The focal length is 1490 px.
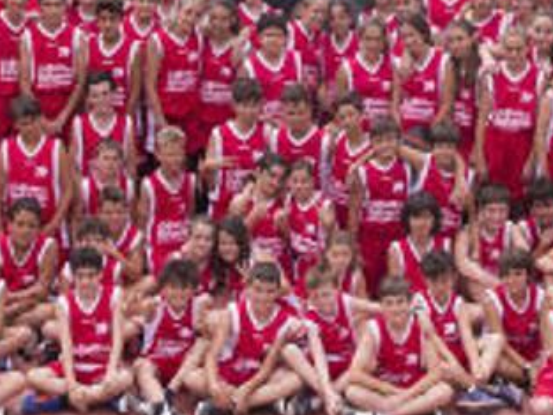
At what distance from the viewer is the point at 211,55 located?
9187 millimetres

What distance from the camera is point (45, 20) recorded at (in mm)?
9097

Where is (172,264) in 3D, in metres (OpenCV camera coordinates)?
(-0.50, 0.27, 7.31)

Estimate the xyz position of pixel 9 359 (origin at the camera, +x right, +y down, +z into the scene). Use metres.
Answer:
(-1.30, 0.74, 7.52)

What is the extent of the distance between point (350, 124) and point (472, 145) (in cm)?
107

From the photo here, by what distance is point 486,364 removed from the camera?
718 cm

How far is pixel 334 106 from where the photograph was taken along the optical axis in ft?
28.5

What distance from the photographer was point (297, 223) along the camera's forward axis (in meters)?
8.01

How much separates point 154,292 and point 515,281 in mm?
1893

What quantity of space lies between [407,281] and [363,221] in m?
0.87

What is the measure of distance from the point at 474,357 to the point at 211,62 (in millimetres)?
2874

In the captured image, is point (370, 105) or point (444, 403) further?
point (370, 105)

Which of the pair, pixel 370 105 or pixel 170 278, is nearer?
pixel 170 278

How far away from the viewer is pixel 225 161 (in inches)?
333

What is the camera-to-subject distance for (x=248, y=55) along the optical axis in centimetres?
912

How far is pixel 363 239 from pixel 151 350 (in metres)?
1.48

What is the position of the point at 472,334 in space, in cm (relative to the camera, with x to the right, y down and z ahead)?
(97, 63, 742)

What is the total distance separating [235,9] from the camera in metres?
9.40

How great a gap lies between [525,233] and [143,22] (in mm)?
2813

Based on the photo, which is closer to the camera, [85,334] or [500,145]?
[85,334]

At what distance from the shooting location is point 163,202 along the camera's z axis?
27.1 ft
